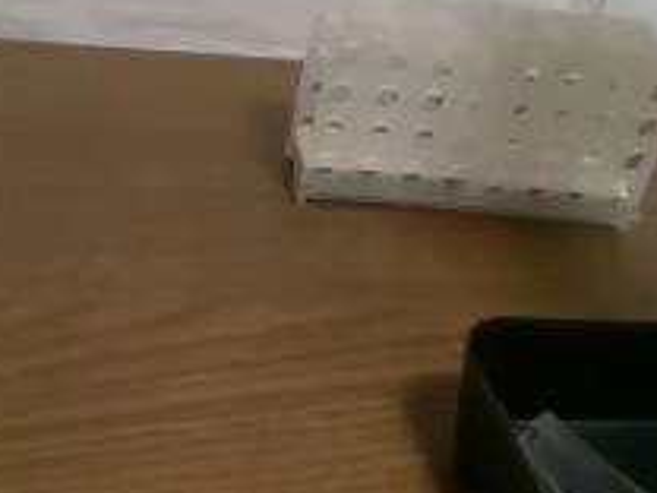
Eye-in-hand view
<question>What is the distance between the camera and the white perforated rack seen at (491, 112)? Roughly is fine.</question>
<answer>I'd estimate 50 cm.</answer>
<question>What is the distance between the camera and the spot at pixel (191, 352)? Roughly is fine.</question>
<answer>I'd estimate 40 cm.</answer>
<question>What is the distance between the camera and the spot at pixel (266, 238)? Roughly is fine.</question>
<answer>I'd estimate 48 cm.</answer>
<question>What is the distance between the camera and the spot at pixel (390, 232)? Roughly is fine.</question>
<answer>I'd estimate 51 cm.</answer>
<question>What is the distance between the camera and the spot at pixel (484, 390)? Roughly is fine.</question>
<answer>I'd estimate 35 cm.</answer>
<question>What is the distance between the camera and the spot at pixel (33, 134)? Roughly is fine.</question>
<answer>I'd estimate 52 cm.</answer>
